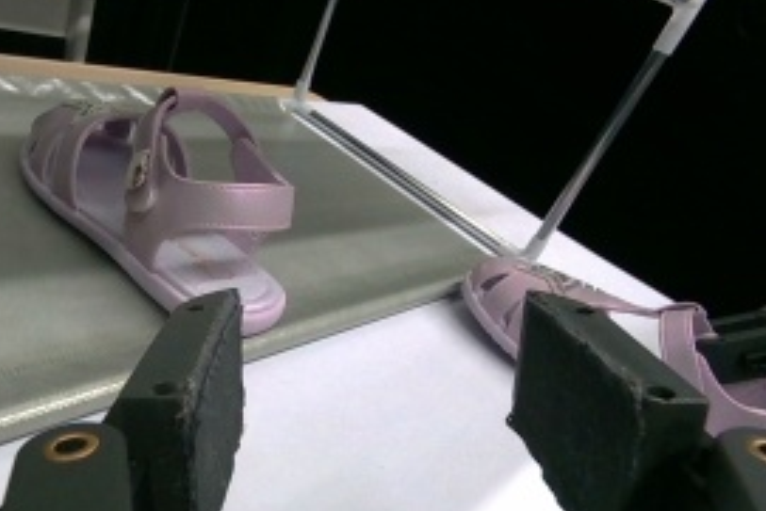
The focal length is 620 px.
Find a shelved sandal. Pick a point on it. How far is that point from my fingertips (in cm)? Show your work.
Where the fingertips would meet: pixel (380, 337), depth ≈ 11.4 cm
Shelved sandal: pixel (179, 227), depth ≈ 22.9 cm
Ahead = object depth − fingertip depth = 22.9 − 11.4 = 11.5 cm
Right of the fingertips ≈ -6.5 cm
Down from the fingertips ≈ -3.3 cm
Total distance = √(ahead² + right² + down²) = √(11.5² + (-6.5)² + (-3.3)²) = 13.6 cm
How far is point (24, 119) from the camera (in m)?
0.35
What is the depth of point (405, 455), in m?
0.24
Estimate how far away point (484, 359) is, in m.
0.32
